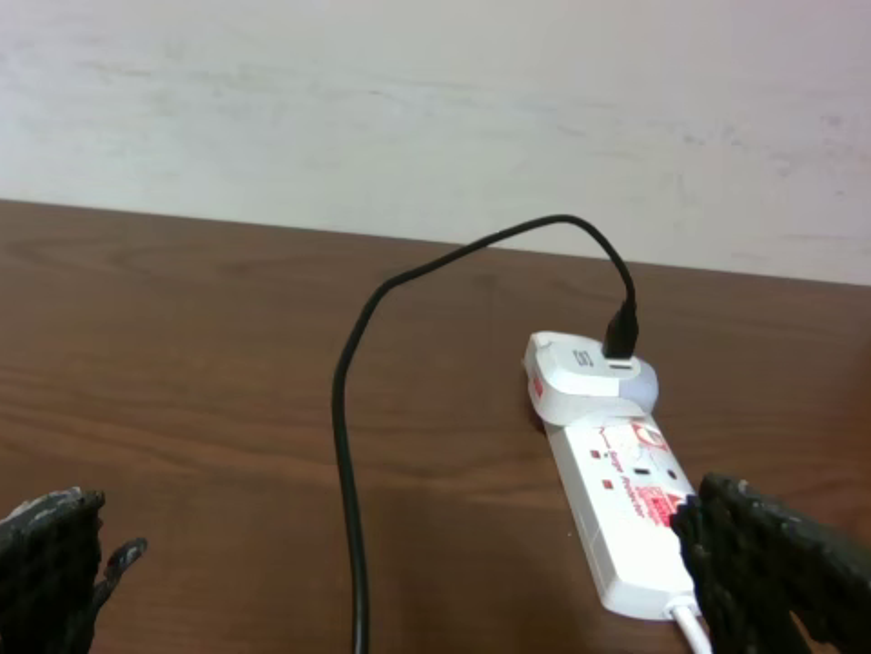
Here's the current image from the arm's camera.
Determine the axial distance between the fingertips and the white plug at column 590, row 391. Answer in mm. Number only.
221
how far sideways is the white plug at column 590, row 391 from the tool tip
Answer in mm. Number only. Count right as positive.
+121
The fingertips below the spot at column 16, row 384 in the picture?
yes
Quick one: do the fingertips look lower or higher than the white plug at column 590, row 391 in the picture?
lower
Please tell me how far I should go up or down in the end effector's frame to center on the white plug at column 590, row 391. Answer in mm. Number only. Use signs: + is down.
+105
